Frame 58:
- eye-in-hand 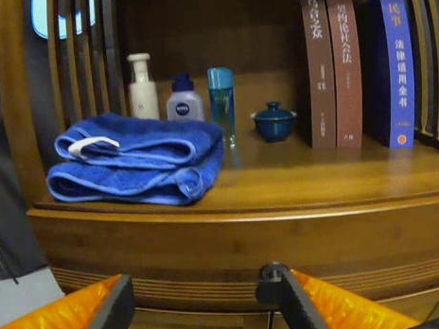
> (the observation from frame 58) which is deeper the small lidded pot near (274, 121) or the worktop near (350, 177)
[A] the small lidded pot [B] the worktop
[A]
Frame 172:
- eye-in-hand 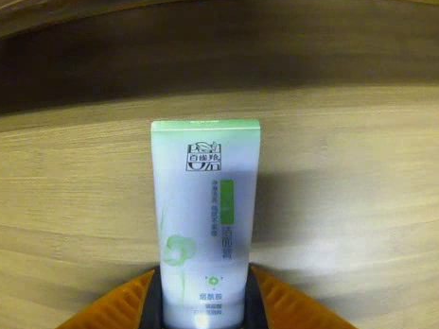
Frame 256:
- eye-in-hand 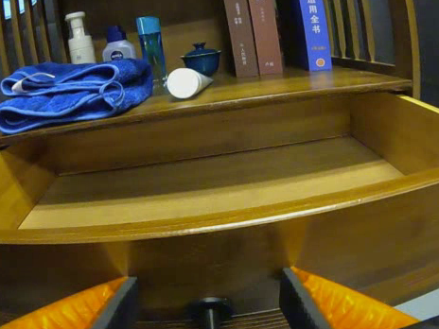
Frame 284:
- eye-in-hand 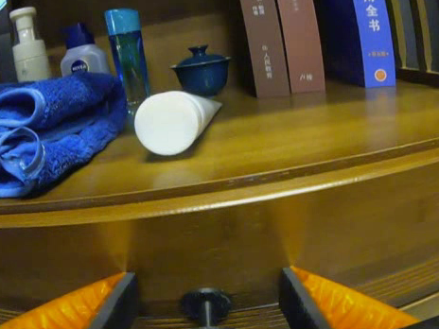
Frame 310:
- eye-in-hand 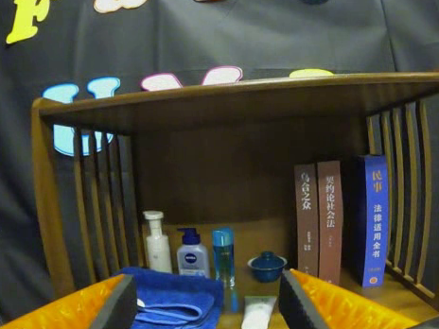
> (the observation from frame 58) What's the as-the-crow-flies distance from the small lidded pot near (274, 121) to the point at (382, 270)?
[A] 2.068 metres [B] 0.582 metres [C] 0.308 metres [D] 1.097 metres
[C]
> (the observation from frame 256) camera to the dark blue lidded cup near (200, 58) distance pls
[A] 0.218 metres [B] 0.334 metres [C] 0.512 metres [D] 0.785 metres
[C]
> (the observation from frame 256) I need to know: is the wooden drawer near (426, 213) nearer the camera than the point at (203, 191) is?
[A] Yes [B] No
[A]
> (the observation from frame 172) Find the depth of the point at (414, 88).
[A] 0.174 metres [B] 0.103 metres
[A]
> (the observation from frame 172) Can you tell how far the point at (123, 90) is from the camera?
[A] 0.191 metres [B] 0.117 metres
[A]
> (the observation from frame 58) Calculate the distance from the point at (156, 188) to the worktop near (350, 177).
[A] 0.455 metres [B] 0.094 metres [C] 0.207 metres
[C]
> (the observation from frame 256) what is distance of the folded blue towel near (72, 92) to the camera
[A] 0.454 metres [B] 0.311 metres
[B]
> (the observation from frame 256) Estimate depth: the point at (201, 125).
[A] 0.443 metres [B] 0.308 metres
[A]
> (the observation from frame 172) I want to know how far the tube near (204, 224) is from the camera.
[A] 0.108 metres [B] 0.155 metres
[A]
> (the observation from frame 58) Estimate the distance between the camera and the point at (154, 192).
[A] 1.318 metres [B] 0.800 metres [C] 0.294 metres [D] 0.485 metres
[C]
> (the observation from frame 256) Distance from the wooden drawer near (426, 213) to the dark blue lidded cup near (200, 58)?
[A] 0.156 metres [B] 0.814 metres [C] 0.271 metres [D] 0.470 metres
[D]
